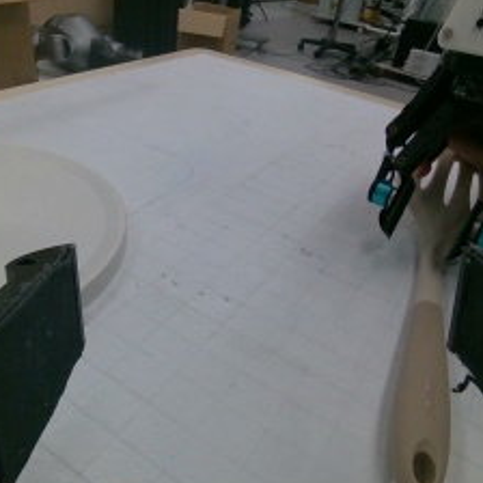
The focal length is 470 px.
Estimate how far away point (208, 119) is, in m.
0.479
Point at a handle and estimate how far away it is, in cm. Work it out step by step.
Pixel: (419, 436)
Endpoints: (393, 404), (447, 404)
Apparent span = 447 − 393 = 54 px
Actual span ≈ 2.2 cm
Depth = focal length × actual span / apparent span = 470 × 2.2 / 54 = 19.1 cm
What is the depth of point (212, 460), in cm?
18.0
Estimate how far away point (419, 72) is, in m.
3.267
